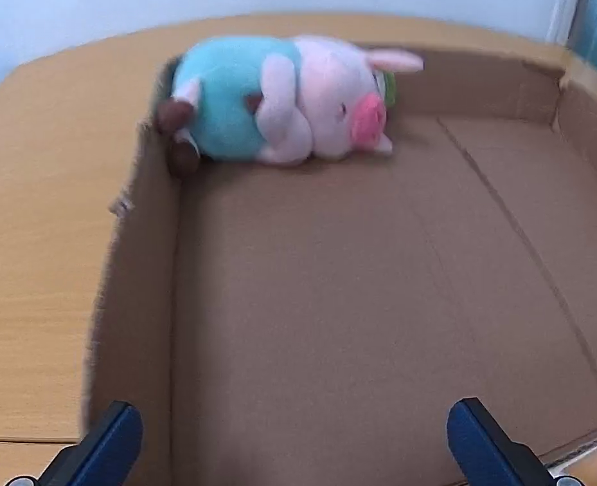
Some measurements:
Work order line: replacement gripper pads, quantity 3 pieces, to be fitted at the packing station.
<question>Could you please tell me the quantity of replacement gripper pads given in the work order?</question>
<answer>The work order gives a quantity of 3 pieces.</answer>
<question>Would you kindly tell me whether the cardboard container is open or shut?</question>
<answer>Open at the top</answer>
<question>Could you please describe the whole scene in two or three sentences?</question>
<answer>A shallow brown cardboard box sits on a light wooden surface, with a pink and turquoise plush pig lying against its far left corner. The rest of the box that can be seen is empty. Two dark blue gripper tips show at the bottom edge of the photo.</answer>
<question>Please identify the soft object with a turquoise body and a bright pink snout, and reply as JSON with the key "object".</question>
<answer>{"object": "plush pig"}</answer>
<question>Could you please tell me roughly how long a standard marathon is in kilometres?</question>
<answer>About 42.2 kilometres</answer>
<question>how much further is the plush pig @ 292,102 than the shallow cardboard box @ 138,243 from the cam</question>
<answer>Depth difference is 8.8 cm.</answer>
